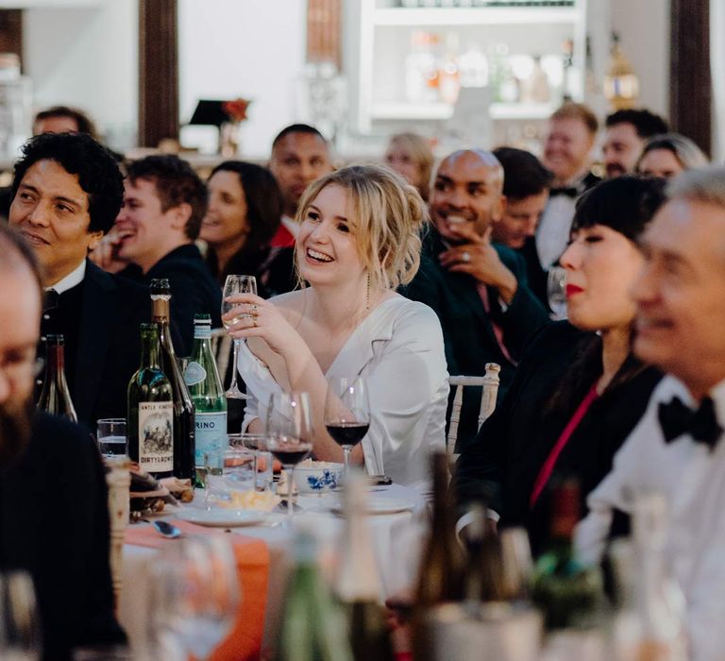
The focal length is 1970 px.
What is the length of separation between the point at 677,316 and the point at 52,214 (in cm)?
292

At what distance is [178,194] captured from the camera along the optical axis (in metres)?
7.18

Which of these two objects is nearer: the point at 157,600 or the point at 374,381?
the point at 157,600

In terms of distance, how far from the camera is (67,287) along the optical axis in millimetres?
4799

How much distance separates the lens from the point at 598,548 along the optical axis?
2469mm

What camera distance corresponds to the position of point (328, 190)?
16.7 feet

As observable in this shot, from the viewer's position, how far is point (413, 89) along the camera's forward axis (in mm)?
11854

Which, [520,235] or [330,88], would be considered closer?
[520,235]

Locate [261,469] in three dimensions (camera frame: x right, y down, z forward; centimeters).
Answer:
(-20, 27, 387)

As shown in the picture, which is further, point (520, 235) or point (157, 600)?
point (520, 235)

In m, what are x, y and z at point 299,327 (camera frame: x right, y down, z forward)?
(-0.16, -0.01, 5.17)

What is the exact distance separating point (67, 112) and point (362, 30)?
3308 mm

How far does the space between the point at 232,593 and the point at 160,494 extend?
5.71 feet

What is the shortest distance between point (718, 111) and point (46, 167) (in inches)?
271

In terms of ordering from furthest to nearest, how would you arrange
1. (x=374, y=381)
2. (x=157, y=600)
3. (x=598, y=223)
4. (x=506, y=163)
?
(x=506, y=163)
(x=374, y=381)
(x=598, y=223)
(x=157, y=600)

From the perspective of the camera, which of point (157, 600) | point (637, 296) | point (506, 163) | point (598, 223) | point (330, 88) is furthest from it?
point (330, 88)

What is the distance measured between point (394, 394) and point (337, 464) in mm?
706

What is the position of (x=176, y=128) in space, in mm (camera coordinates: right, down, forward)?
(-1011, -1093, 10697)

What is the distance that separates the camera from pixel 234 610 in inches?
75.0

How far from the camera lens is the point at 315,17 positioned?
1139cm

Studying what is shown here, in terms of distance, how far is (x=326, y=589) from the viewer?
1834 millimetres

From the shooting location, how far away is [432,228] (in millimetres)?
7072

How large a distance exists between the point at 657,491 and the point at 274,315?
2.28 meters
